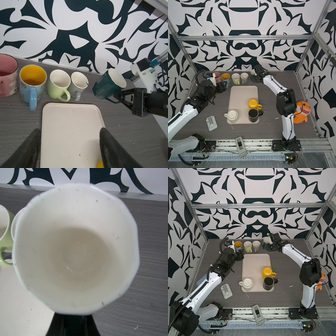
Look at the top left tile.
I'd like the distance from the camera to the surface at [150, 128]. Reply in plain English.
Measured from the camera, the surface at [150, 128] is 60.5 centimeters away.
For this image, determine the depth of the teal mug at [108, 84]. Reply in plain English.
The teal mug at [108, 84] is at a depth of 34.9 centimeters.
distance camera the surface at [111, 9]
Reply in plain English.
Along the camera's viewing axis, the surface at [111, 9] is 41.9 centimeters out.
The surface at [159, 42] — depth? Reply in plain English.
The surface at [159, 42] is at a depth of 64.4 centimeters.
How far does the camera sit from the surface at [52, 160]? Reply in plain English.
The picture puts the surface at [52, 160] at a depth of 28.4 centimeters.
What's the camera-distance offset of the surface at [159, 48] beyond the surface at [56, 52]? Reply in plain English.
The camera's distance to the surface at [159, 48] is greater than its distance to the surface at [56, 52] by 18.7 centimeters.
